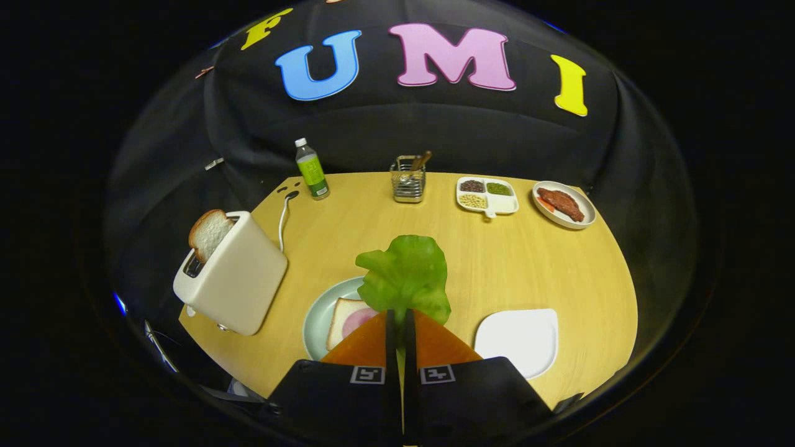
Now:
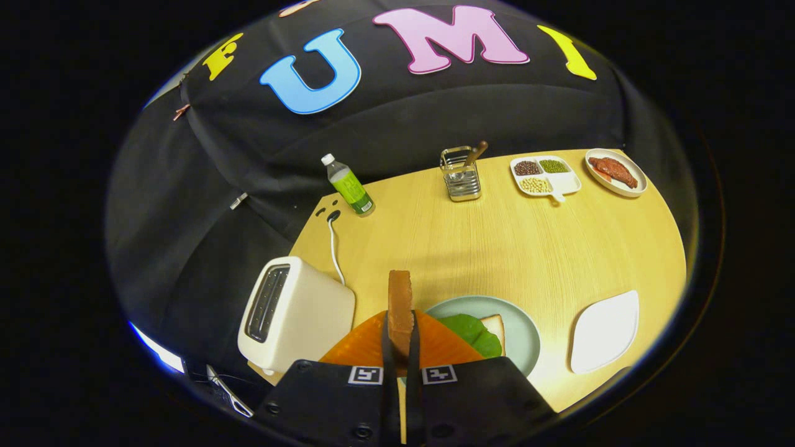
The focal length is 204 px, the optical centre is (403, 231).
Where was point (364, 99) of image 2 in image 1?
[351, 97]
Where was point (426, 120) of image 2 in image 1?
[398, 127]
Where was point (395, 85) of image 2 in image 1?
[381, 92]
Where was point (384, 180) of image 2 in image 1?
[345, 174]
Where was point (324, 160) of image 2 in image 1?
[297, 142]
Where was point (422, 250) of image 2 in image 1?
[354, 236]
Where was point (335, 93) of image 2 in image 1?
[329, 87]
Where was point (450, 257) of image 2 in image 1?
[375, 246]
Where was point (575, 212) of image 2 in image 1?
[504, 230]
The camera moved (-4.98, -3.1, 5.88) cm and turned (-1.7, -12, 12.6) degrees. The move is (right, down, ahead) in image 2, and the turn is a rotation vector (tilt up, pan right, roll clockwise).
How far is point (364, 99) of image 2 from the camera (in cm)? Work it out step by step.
In image 1: (351, 97)
Lens distortion: too large to triangulate
Estimated depth ≈ 46.7 cm
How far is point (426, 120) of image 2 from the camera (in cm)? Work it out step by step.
In image 1: (398, 127)
Lens distortion: too large to triangulate
Estimated depth ≈ 51.3 cm
